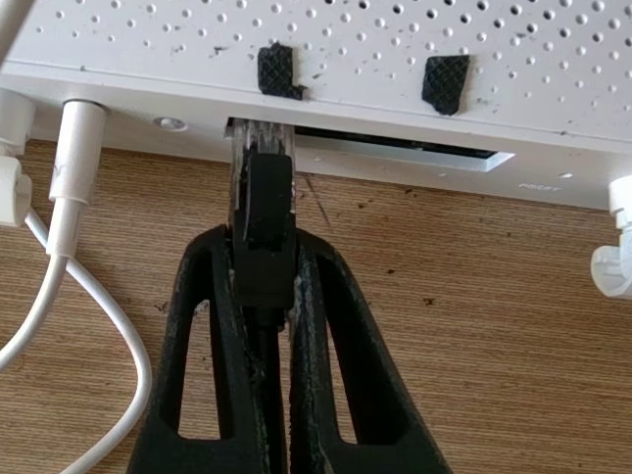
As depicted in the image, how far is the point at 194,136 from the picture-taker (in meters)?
0.151

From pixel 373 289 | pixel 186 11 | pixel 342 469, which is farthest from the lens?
pixel 373 289

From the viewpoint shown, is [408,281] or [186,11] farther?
[408,281]

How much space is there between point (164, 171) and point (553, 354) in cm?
11.4

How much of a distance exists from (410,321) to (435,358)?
0.012m

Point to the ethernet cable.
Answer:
(263, 226)

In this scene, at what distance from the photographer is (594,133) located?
14.5cm

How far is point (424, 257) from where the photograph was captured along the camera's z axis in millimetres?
177

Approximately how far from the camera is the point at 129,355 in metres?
0.155

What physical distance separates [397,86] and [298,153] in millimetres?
32

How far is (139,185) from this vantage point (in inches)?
6.48

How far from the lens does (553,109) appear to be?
0.143m

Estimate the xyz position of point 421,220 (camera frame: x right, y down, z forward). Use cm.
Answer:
(2.7, -0.4, 17.9)

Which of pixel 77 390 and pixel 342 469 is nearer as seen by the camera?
pixel 342 469

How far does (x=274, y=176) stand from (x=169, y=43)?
37mm

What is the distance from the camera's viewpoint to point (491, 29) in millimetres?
142

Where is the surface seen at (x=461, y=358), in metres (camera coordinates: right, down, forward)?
(0.037, 0.032, 0.173)

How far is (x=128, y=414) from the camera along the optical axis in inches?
5.90
